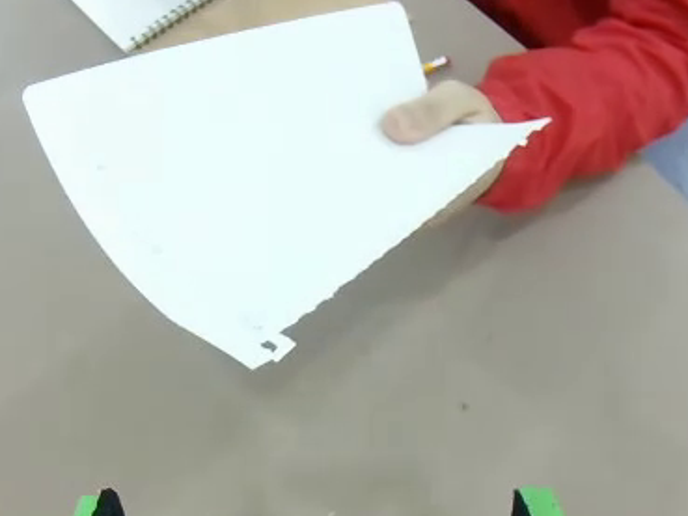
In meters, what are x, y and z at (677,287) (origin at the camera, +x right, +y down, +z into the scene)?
(0.254, 0.019, 0.473)

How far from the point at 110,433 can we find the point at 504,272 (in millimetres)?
296

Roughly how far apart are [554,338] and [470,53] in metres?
0.251

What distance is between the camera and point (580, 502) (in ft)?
1.356

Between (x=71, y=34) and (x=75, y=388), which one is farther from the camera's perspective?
(x=71, y=34)

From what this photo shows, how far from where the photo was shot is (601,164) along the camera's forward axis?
1.522 feet

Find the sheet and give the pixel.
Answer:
(256, 172)

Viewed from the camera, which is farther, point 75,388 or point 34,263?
point 34,263

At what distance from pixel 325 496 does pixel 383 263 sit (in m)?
0.166

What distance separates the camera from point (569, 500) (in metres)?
0.414

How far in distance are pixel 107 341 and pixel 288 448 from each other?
0.148 meters

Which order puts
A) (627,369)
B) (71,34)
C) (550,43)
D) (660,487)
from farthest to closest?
(550,43) > (71,34) > (627,369) > (660,487)

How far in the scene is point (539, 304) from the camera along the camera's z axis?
0.467 m

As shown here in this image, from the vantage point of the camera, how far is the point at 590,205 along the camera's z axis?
49.8 centimetres

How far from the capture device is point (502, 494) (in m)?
0.416

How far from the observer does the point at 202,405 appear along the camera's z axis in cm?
43.7

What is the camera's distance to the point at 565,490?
0.416 meters

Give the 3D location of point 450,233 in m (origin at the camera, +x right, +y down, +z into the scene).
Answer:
(0.077, -0.018, 0.487)
